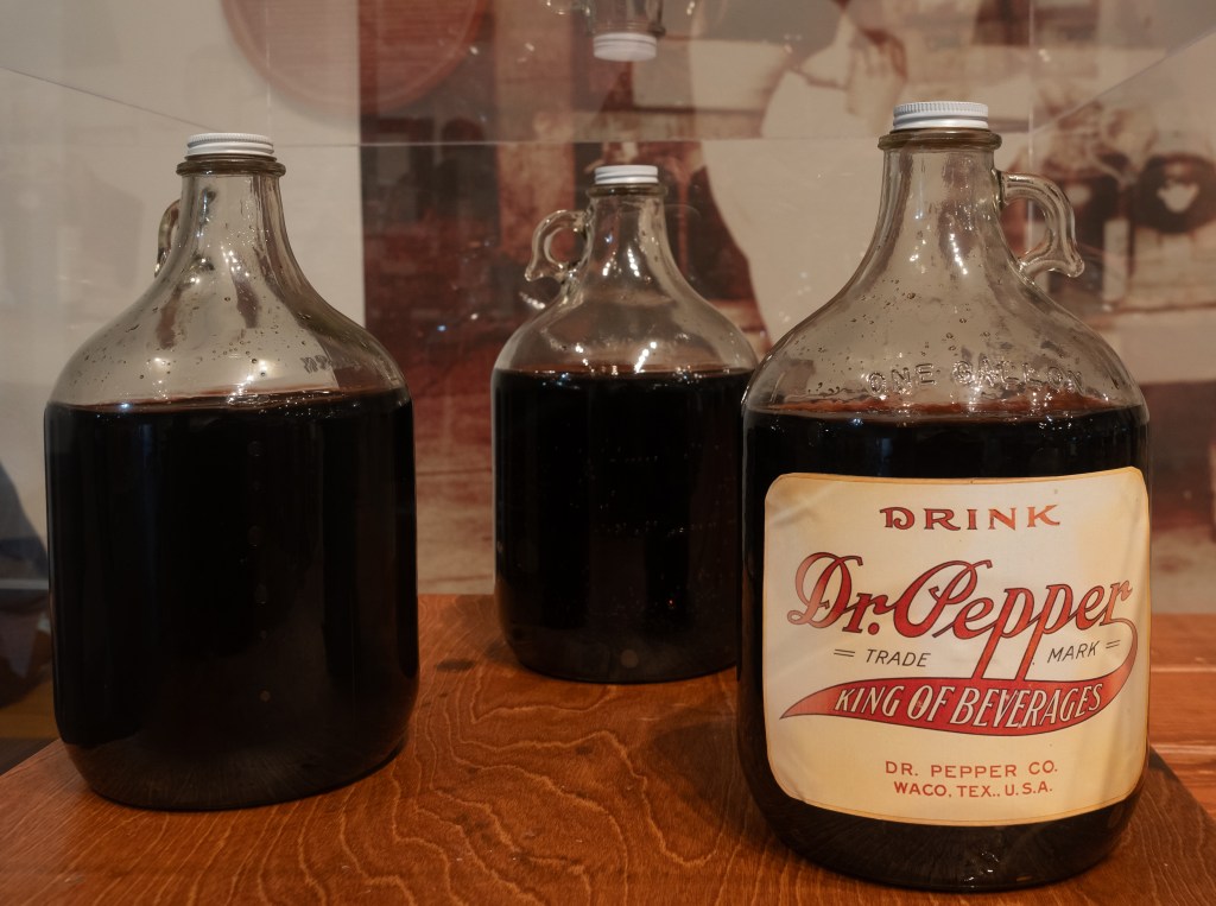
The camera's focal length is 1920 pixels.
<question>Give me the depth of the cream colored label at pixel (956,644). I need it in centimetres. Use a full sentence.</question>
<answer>The distance from the camera to the cream colored label at pixel (956,644) is 73.4cm.</answer>
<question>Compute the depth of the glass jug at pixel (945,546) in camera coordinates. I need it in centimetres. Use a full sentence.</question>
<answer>The glass jug at pixel (945,546) appears at a camera distance of 72.8cm.</answer>
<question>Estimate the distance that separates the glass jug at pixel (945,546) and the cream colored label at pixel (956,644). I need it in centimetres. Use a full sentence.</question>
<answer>The distance from the glass jug at pixel (945,546) to the cream colored label at pixel (956,644) is 3.8cm.</answer>
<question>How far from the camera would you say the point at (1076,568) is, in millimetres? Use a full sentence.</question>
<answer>The estimated depth of the point at (1076,568) from the camera is 735mm.</answer>
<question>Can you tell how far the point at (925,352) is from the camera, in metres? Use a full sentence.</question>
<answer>Along the camera's viewing axis, the point at (925,352) is 0.769m out.</answer>
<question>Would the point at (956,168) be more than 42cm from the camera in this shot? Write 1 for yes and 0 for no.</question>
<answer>1</answer>
